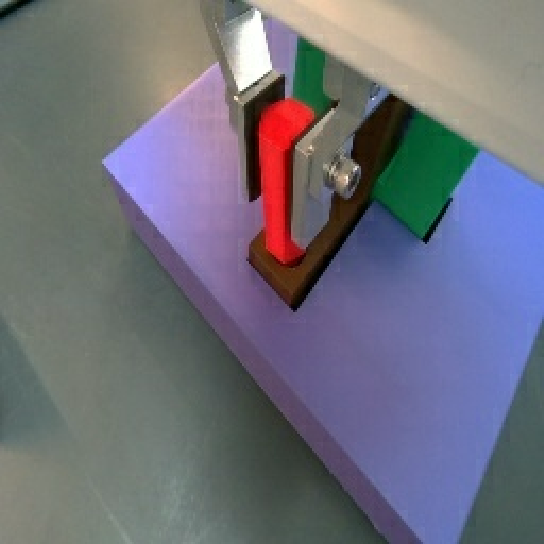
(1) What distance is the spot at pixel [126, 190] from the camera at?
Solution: Maybe 18.9 centimeters.
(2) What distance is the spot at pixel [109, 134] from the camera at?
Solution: Maybe 27.2 centimeters.
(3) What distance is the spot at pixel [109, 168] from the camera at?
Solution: Maybe 19.3 centimeters.
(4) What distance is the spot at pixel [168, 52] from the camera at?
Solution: Maybe 31.0 centimeters.
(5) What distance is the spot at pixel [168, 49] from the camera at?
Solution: Maybe 31.1 centimeters.
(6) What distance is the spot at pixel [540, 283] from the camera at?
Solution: Maybe 17.9 centimeters.
